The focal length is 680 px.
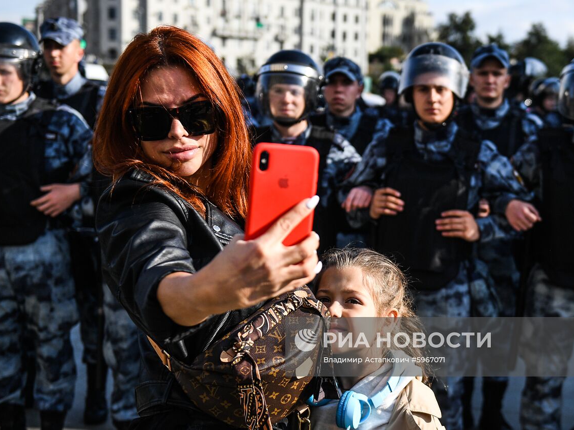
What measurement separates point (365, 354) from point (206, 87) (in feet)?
3.22

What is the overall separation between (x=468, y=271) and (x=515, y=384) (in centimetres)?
182

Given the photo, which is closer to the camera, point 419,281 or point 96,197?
point 419,281

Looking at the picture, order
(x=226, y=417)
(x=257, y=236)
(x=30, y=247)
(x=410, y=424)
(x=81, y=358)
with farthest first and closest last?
(x=81, y=358), (x=30, y=247), (x=410, y=424), (x=226, y=417), (x=257, y=236)

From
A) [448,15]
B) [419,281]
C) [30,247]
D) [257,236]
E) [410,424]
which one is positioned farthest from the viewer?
[448,15]

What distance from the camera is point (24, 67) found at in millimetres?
4097

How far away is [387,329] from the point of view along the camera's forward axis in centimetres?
221

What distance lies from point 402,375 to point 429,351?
71 centimetres

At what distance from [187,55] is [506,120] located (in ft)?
16.4

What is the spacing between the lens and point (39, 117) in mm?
4055

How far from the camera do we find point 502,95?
6.37 m

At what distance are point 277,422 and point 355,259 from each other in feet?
2.38

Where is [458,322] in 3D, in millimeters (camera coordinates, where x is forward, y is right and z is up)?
(3706, 938, -587)

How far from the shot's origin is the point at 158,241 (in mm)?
1338

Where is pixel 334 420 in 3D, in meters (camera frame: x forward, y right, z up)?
(1.96, 0.14, -0.59)

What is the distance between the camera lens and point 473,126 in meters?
6.03

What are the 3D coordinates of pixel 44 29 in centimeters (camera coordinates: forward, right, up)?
(547, -196, 150)

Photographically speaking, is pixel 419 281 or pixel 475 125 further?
pixel 475 125

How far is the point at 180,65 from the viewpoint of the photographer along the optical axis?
1.61 m

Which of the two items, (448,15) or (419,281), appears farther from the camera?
(448,15)

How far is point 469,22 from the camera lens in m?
61.4

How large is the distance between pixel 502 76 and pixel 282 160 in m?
5.56

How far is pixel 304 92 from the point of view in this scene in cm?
443
